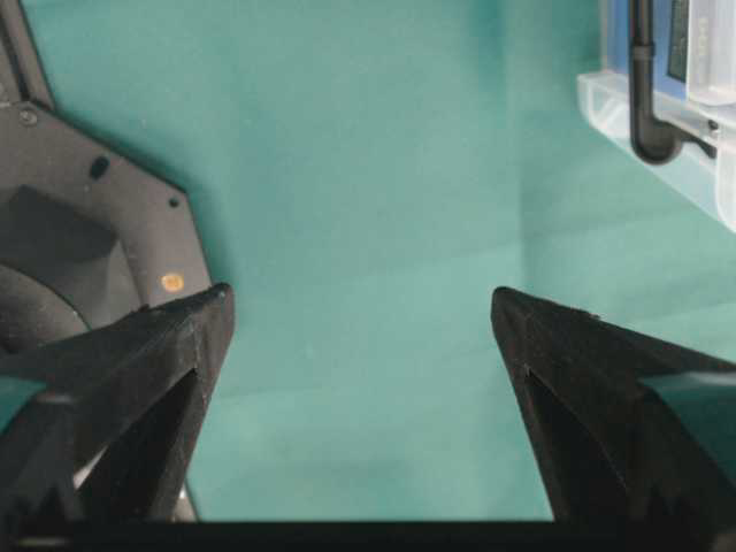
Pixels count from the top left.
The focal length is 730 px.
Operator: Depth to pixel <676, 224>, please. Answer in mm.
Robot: 432
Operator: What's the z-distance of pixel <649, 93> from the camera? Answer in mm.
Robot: 294
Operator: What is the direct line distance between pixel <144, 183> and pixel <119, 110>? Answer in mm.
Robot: 39
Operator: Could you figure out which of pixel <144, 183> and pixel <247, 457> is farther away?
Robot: pixel <247, 457>
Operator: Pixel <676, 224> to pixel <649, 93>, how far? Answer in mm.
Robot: 162
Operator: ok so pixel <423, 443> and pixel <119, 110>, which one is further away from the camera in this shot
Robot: pixel <423, 443>
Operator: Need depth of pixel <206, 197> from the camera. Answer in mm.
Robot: 396
